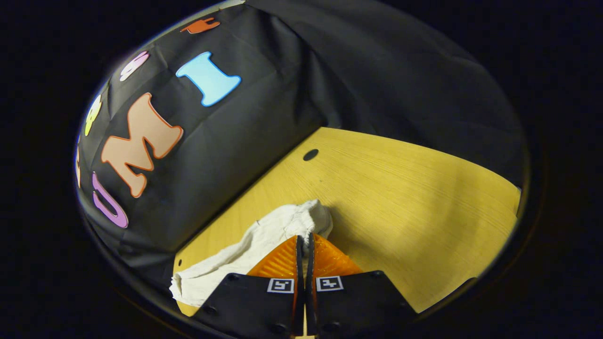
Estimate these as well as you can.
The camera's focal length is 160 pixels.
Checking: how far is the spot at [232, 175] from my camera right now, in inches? Around 21.1 in.
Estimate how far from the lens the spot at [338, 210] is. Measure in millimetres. Approximately 260 mm.
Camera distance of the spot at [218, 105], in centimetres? Estimated at 43.3 cm.
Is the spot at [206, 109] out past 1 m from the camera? No
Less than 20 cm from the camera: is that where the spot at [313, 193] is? No
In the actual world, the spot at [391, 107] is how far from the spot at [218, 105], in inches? My estimate is 28.6 in.
